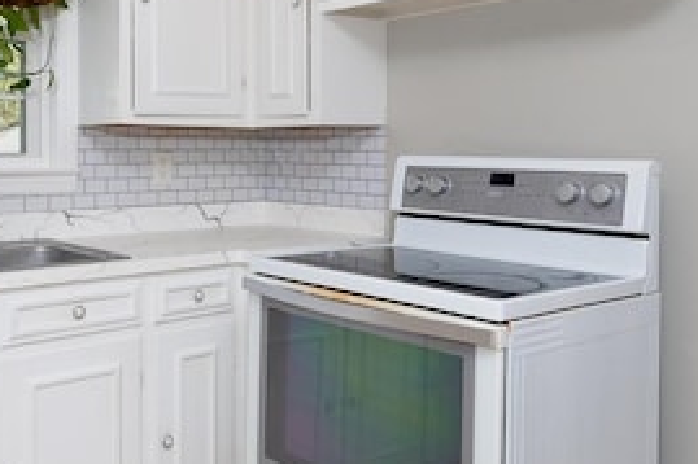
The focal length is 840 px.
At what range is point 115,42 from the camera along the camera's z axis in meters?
2.52

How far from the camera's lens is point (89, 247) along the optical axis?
2.50 m

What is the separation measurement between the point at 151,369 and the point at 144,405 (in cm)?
10

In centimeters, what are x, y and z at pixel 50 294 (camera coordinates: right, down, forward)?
(-75, 16, 203)

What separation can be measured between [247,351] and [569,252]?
2.80 ft

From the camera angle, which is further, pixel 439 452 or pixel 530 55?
pixel 530 55

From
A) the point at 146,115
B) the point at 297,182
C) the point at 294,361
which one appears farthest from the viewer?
the point at 297,182

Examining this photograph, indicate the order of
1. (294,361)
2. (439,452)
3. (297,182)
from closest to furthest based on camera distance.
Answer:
(439,452), (294,361), (297,182)

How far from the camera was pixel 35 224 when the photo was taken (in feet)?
8.45

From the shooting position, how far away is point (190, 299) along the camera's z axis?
2.36 metres

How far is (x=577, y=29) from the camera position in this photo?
2.38 meters

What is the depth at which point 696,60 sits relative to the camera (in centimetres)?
218

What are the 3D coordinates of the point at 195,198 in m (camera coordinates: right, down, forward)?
(-0.58, -0.13, 3.08)

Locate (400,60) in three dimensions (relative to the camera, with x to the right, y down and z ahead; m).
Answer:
(0.16, -0.57, 2.82)

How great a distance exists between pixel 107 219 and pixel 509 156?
132 cm

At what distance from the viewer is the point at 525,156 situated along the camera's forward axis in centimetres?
247

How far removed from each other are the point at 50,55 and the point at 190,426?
50.5 inches

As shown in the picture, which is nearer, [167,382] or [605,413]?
[605,413]

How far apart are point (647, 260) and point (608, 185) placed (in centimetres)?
19

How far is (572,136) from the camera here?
2.41 meters

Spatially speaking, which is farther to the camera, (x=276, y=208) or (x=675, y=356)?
(x=276, y=208)

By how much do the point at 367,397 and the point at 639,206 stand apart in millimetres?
766

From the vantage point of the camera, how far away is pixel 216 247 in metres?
2.51
